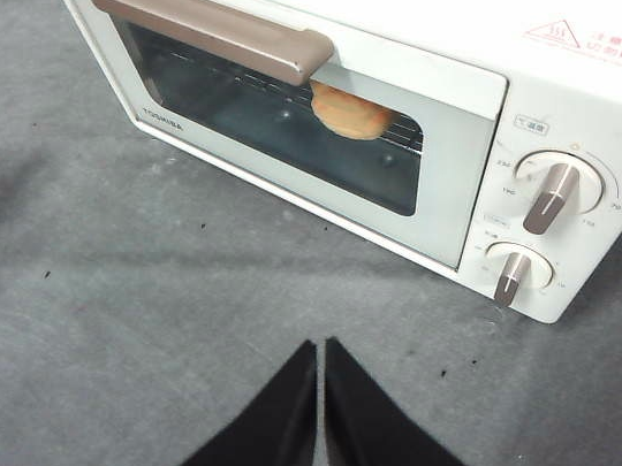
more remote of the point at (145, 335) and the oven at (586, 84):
The point at (145, 335).
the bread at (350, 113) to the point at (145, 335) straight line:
8.5 inches.
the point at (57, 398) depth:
13.9 inches.
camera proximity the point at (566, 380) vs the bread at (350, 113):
The bread at (350, 113).
